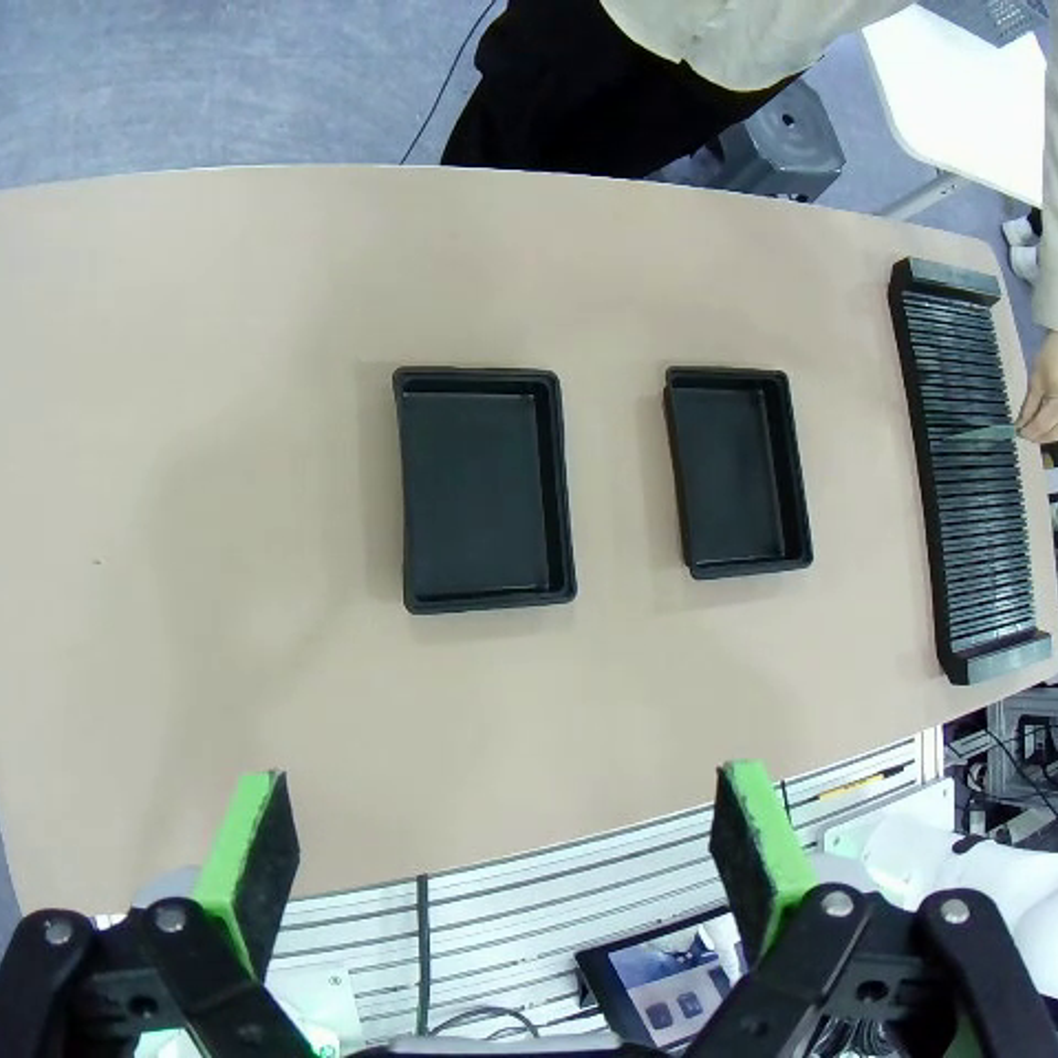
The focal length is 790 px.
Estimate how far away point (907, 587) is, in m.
0.785
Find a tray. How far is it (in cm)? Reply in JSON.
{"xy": [481, 430], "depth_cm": 64.7}
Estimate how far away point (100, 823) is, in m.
0.526
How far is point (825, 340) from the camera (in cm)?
77.8
